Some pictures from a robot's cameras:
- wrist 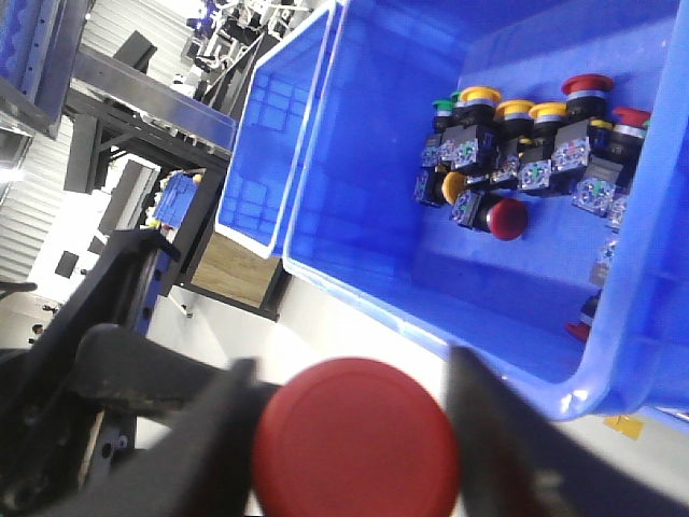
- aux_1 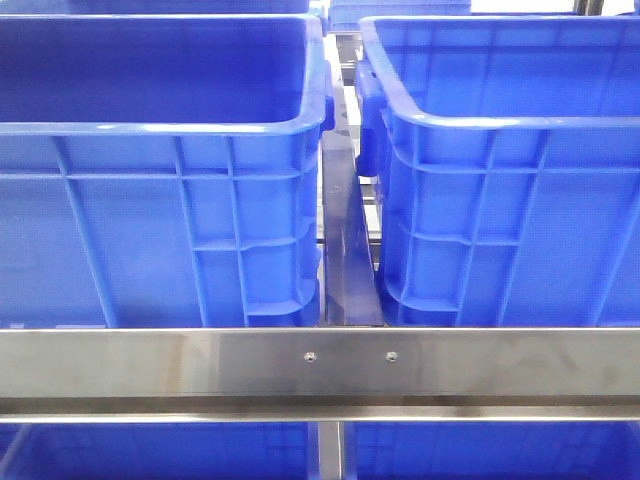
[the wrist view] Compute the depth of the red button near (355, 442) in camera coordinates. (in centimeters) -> approximately 9.3 centimetres
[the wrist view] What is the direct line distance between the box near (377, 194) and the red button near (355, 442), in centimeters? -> approximately 52.8 centimetres
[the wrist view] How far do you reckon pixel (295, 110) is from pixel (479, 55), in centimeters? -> approximately 48.4 centimetres
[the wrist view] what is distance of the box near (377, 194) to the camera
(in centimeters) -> approximately 61.1 centimetres
